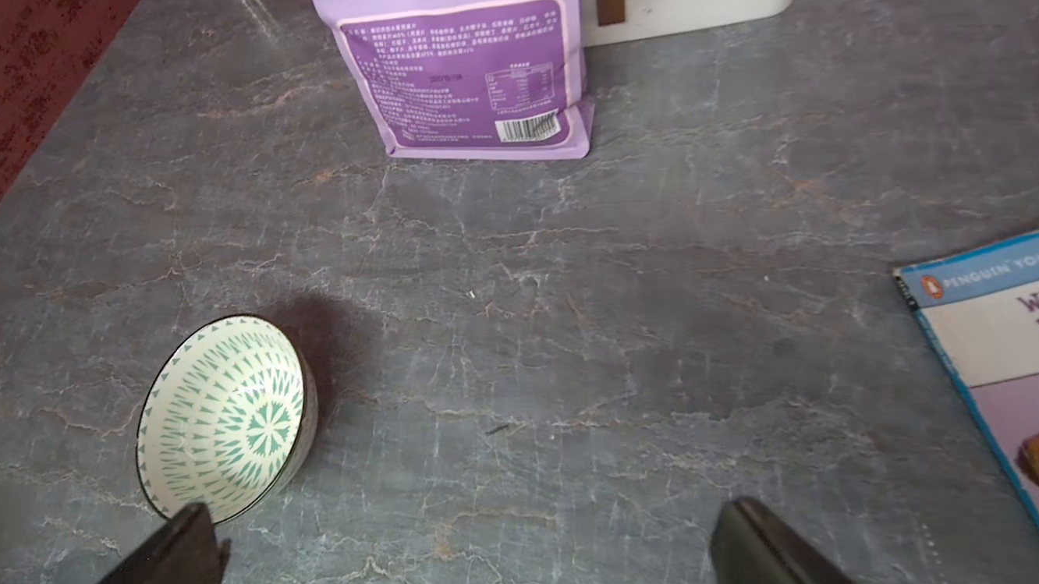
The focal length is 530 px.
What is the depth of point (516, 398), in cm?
33.2
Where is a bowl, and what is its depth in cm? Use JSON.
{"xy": [228, 419], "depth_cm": 36.4}
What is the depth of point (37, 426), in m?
0.43
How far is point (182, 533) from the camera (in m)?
0.08
